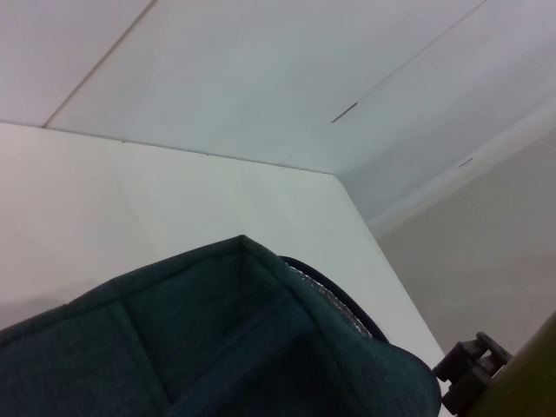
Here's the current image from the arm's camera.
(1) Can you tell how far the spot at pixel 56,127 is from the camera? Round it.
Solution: 0.46 meters
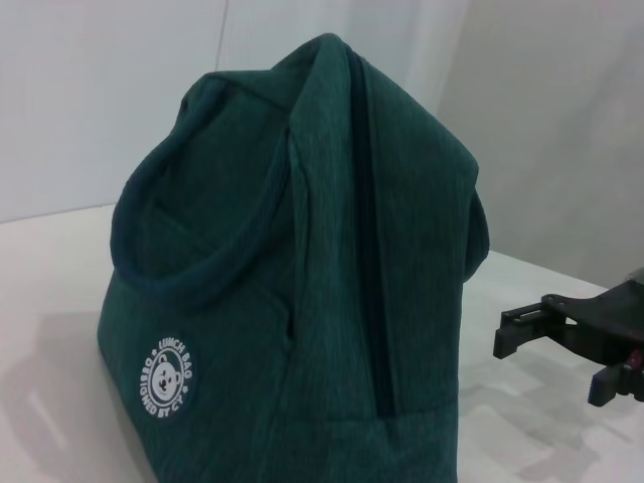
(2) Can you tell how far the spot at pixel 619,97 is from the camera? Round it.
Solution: 1.49 meters
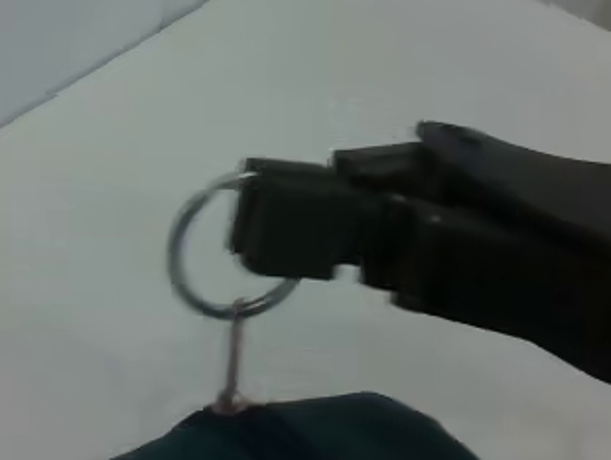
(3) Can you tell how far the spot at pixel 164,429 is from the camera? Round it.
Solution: 0.46 meters
